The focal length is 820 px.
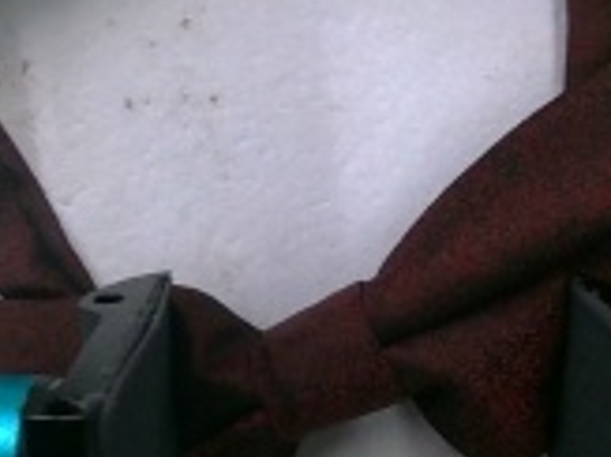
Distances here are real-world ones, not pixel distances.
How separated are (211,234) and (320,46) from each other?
0.100 ft

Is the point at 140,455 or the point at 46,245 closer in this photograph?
the point at 140,455

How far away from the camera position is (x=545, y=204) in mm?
91

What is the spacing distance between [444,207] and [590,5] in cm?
3.9

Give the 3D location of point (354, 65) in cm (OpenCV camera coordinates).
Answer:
(0.7, -2.3, 11.7)

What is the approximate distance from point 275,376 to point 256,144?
0.124ft

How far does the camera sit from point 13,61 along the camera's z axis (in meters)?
0.120

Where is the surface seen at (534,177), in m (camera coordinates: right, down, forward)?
(0.025, -0.005, 0.093)

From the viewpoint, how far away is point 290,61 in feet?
0.386

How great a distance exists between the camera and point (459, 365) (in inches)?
3.56

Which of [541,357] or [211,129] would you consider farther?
[211,129]

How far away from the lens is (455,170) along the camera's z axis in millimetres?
115

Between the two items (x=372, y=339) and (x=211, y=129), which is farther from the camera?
(x=211, y=129)

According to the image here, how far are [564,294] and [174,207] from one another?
0.055 metres

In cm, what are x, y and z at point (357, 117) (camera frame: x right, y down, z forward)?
(0.7, -1.5, 11.6)

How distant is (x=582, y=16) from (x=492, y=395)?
0.055m

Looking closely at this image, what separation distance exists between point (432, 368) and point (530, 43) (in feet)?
0.167

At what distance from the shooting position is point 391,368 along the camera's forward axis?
0.092 metres

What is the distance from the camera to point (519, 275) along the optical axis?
0.091m

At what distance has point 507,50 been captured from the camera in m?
0.116

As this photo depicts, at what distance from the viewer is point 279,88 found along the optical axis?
117mm
